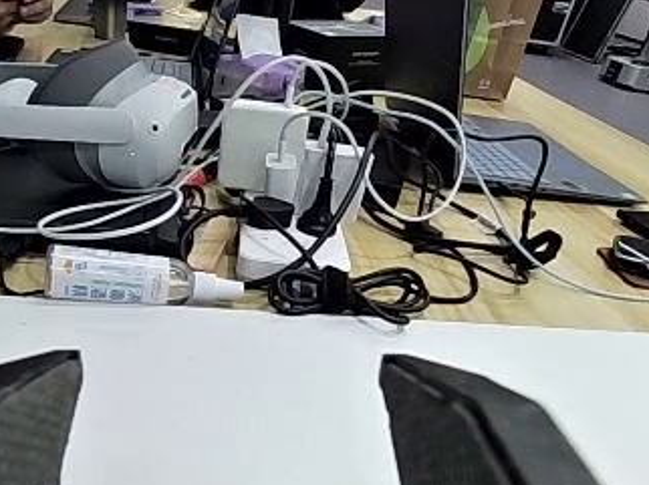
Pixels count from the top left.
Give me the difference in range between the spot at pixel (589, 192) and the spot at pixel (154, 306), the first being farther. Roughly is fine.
Something like 42 cm.
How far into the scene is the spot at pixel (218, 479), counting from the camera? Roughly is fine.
Roughly 30 cm from the viewpoint.
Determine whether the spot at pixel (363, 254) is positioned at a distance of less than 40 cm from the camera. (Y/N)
N
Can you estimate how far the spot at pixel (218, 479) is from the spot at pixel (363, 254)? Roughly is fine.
I'd say 33 cm.
